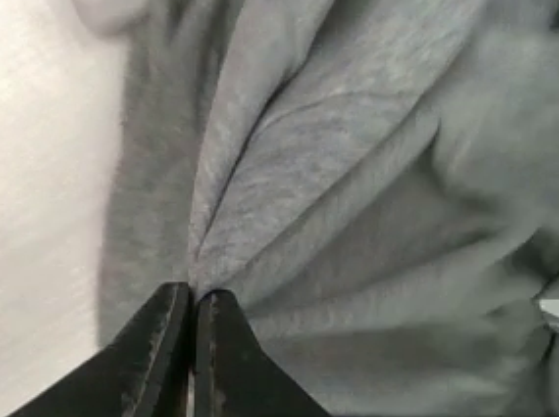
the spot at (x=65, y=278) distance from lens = 11.9 in
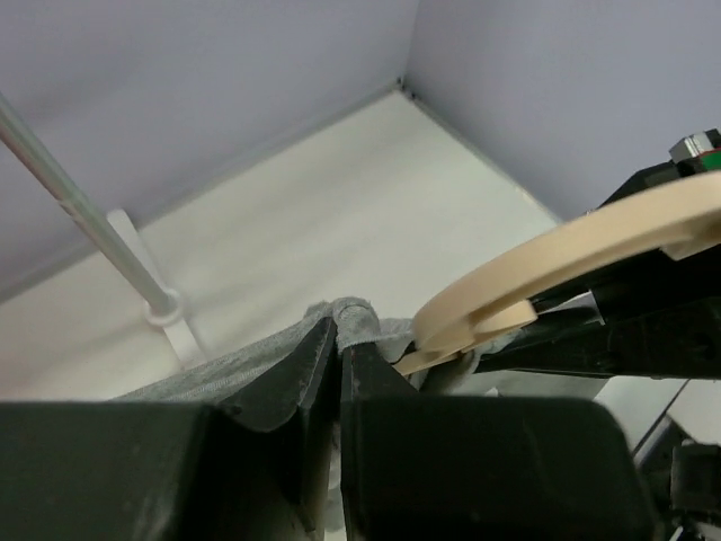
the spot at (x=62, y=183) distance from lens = 13.8 in
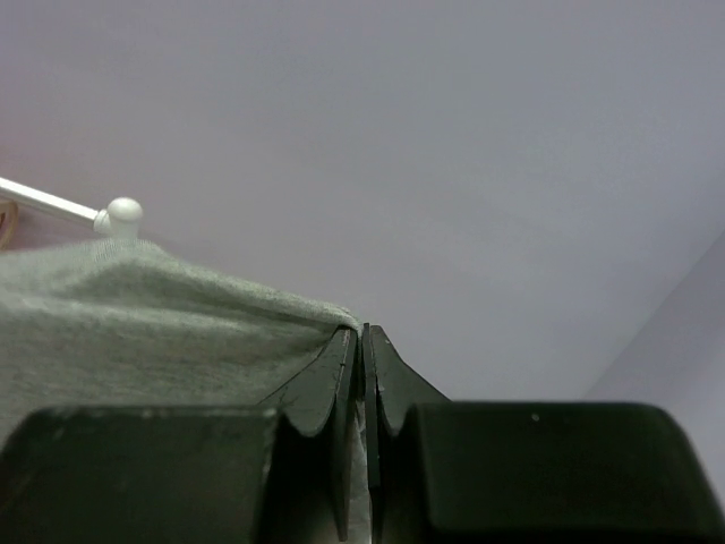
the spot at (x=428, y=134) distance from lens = 22.0 in
